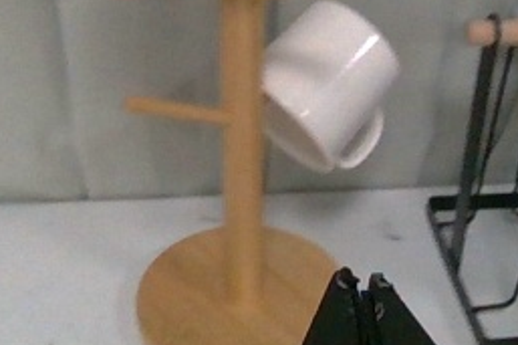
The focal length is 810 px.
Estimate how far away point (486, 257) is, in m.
0.52
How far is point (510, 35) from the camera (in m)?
0.41
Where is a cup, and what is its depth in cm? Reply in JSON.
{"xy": [331, 71], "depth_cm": 41.3}
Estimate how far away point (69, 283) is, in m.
0.50
